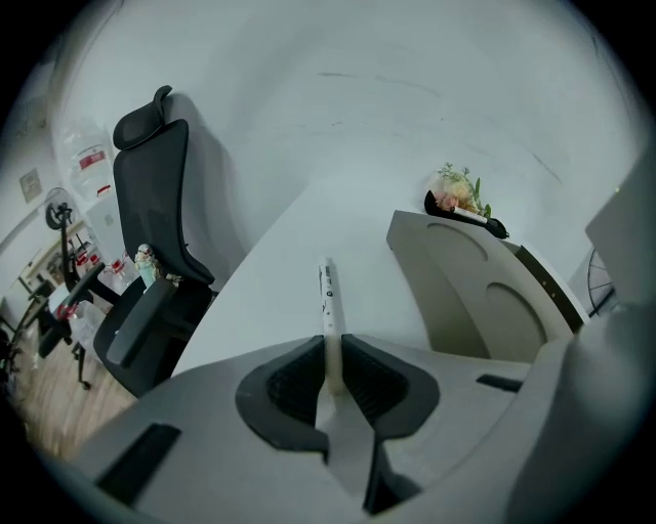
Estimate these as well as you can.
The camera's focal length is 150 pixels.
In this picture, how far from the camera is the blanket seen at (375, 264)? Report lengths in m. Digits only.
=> no blanket in this image
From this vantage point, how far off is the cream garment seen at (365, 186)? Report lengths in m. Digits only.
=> can't see any cream garment
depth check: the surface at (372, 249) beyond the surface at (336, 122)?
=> nope
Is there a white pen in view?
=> yep
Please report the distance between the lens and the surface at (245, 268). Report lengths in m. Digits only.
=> 0.172
